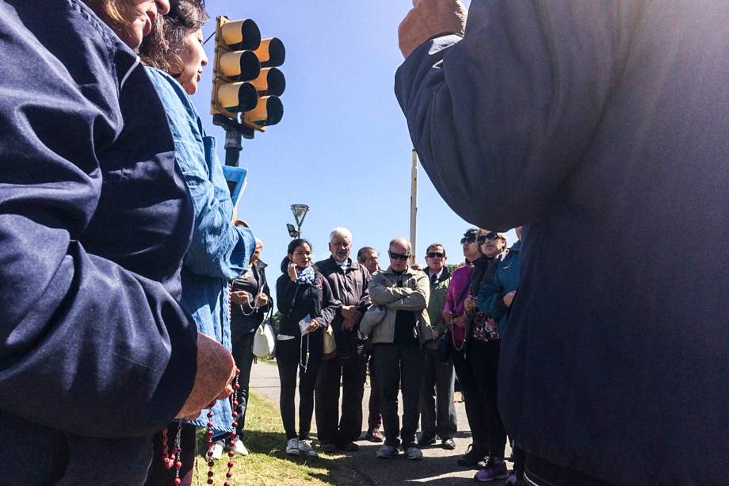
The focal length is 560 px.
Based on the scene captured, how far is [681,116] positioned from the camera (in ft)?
2.94

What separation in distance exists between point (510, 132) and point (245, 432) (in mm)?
6576

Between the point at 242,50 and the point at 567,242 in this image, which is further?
the point at 242,50

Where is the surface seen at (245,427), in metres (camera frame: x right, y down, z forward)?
(-1.51, 2.34, 7.15)

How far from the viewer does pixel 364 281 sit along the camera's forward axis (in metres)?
7.13

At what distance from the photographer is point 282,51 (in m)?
6.04

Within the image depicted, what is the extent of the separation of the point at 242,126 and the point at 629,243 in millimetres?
5440

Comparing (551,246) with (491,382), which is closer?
(551,246)

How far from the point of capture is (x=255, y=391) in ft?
41.3

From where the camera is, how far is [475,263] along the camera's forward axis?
5.70m

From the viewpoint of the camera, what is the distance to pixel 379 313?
6.10 metres

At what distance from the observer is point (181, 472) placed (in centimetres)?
163

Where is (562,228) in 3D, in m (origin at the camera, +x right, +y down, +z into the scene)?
(0.36, -0.03, 1.02)

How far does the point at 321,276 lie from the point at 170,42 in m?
4.92

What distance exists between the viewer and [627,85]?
0.96 metres

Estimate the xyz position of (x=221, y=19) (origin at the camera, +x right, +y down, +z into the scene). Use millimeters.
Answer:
(-1462, -2284, 5766)

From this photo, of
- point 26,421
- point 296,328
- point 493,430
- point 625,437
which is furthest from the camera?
point 296,328

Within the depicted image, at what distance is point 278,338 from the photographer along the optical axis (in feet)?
20.3

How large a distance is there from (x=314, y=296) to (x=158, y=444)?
15.7ft

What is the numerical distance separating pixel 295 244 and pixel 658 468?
5.78 metres

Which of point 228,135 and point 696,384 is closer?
point 696,384

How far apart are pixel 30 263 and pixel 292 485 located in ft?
13.6

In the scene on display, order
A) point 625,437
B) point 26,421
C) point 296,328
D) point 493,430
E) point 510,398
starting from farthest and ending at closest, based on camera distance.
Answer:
point 296,328, point 493,430, point 510,398, point 625,437, point 26,421
